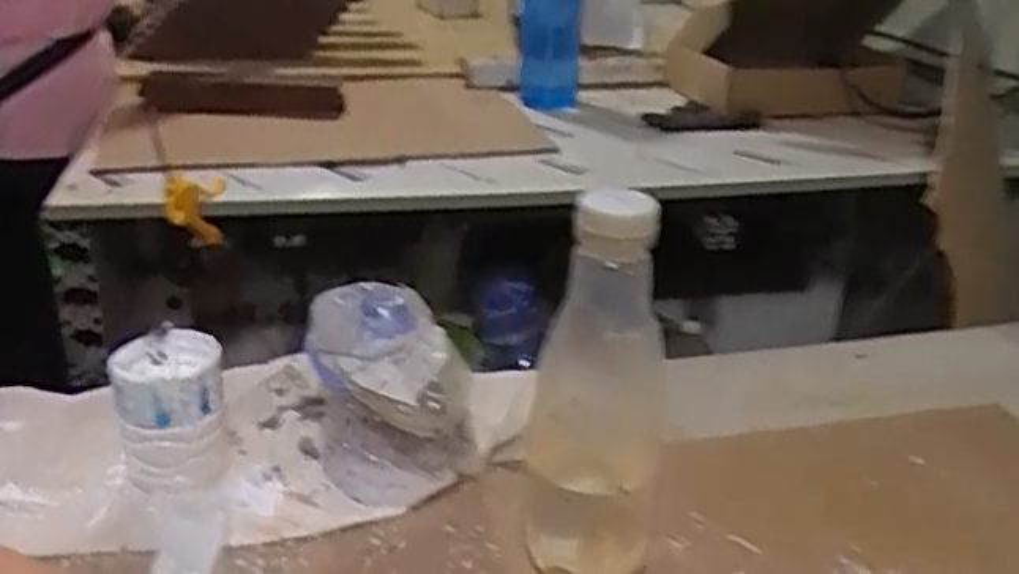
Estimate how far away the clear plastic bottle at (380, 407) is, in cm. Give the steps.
Opposite edges: (387, 283), (387, 506)
Physical size ≈ 14.4 cm
Size in the image = 506 - 283 = 223 px
Focal length ≈ 950 px
Depth = focal length * physical size / size in the image = 950 * 14.4 / 223 = 61.3 cm
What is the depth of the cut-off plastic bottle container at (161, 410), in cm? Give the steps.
Opposite edges: (168, 326), (168, 493)
Physical size ≈ 10.8 cm
Size in the image = 493 - 326 = 167 px
Depth = focal length * physical size / size in the image = 950 * 10.8 / 167 = 61.4 cm
